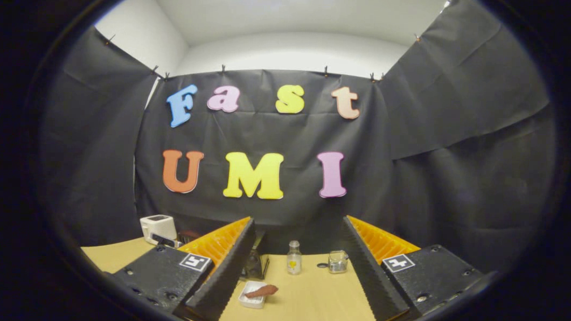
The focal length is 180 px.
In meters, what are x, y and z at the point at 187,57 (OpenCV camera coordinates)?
(-1.401, -1.578, 1.679)

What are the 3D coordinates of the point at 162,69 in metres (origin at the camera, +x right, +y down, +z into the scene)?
(-1.522, -1.204, 1.385)

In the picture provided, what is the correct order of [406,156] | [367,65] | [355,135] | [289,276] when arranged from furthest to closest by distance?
1. [367,65]
2. [355,135]
3. [406,156]
4. [289,276]

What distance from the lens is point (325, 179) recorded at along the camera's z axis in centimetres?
92.4

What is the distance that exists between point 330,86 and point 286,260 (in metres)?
1.227

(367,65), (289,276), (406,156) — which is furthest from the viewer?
(367,65)

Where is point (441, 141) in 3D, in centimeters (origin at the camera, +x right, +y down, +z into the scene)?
(65.2, -7.9, 49.6)

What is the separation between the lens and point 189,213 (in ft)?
2.833

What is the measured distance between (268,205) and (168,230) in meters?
0.632

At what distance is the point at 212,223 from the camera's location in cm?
87.2

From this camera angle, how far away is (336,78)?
3.561 ft

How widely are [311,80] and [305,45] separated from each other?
1.020 meters

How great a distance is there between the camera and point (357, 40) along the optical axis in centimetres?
159.5

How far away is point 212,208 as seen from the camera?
2.961 ft

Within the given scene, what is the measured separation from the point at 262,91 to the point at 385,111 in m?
0.851

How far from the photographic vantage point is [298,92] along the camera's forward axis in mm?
1048

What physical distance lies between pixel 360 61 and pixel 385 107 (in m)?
0.999

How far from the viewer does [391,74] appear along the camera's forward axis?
854mm

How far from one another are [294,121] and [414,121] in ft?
2.265

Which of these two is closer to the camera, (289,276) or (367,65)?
(289,276)

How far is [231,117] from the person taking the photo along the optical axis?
102.0 cm

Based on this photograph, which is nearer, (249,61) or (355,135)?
(355,135)

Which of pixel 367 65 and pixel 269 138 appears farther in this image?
pixel 367 65
